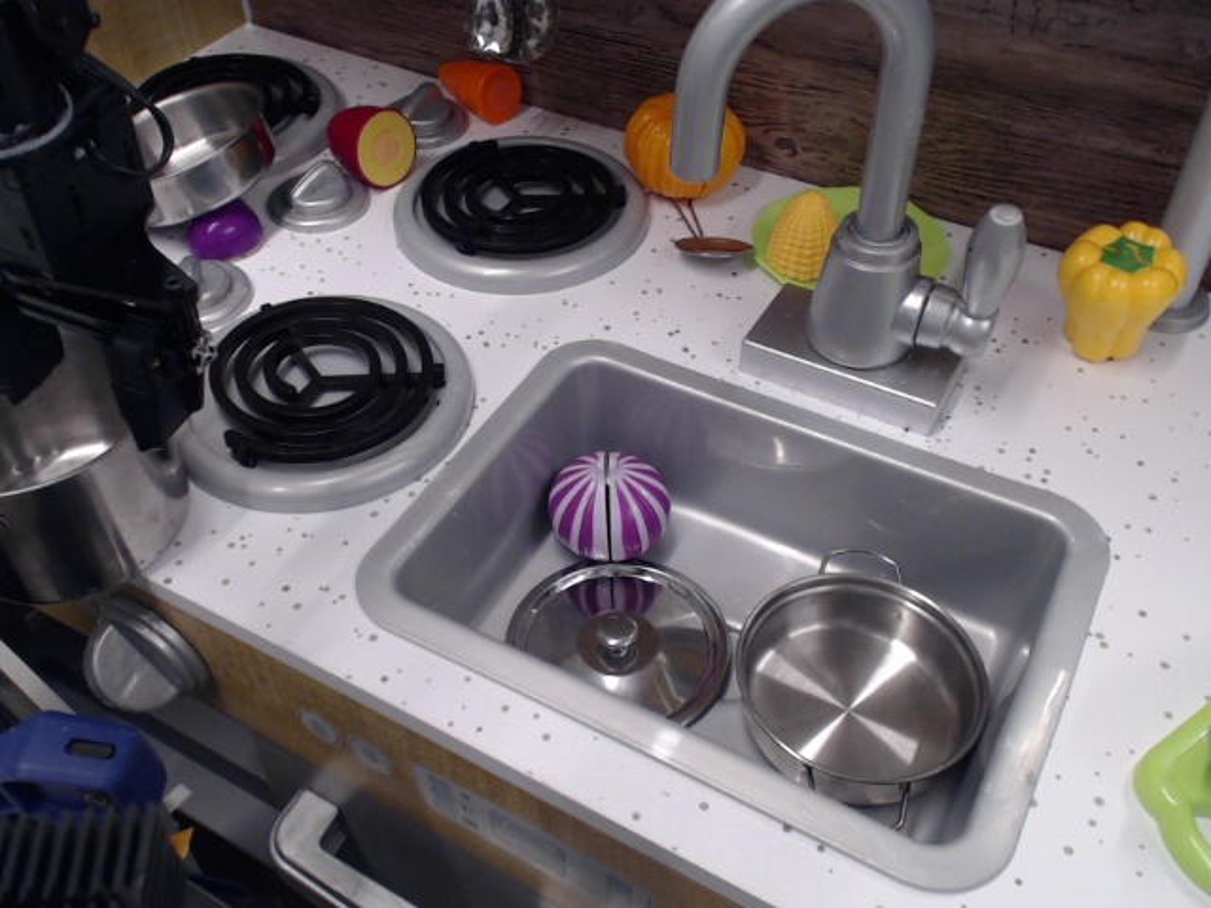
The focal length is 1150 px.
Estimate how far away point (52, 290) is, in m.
0.35
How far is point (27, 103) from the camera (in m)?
0.29
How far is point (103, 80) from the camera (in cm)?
32.3
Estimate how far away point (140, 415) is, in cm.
35.9
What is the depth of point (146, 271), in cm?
33.5
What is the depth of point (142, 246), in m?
0.34
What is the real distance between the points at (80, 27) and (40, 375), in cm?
13.1
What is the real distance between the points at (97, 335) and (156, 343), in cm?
2.7
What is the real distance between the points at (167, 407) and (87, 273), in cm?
5.5
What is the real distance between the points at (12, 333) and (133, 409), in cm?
5.5
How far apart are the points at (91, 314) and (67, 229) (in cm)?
3.0
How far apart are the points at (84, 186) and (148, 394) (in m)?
0.06
